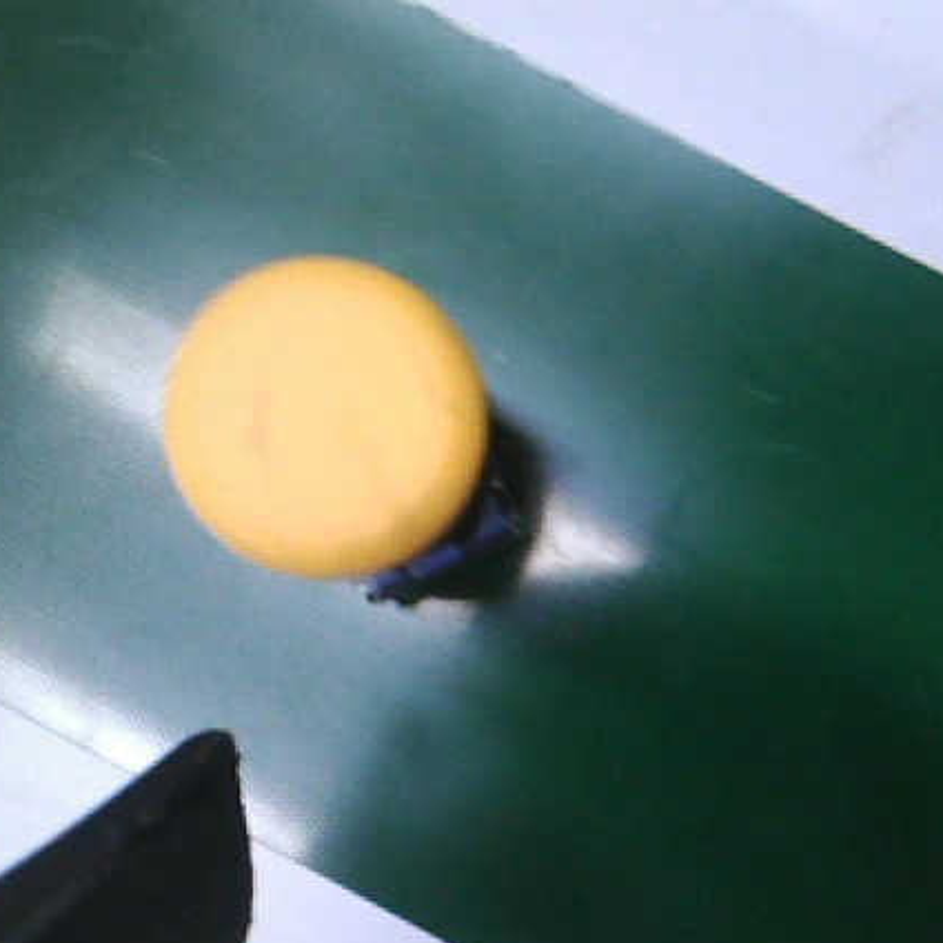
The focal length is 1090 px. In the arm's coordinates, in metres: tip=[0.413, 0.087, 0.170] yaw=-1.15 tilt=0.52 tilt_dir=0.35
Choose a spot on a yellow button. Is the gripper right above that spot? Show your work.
Yellow button: pixel (325, 400)
Going straight down, the gripper lands at: (606, 755)
Error right in the image ≈ -0.033 m
Error up in the image ≈ 0.044 m
Image right, in the arm's axes = (cos(yaw), sin(yaw)) = (cos(-1.15), sin(-1.15)) = (0.408, -0.913)
Image up, in the arm's axes = (-sin(yaw), cos(yaw)) = (0.913, 0.408)
Move = error right · image right + error up · image up = -0.033 · (0.408, -0.913) + 0.044 · (0.913, 0.408) = (0.027, 0.048) m
Target = tip + move = (0.413, 0.087) + (0.027, 0.048) = (0.440, 0.135) m
Length of the move = √(0.027² + 0.048²) = 0.055 m
Lined up (within 0.02 m)? 0.055 ≥ 0.02, so no
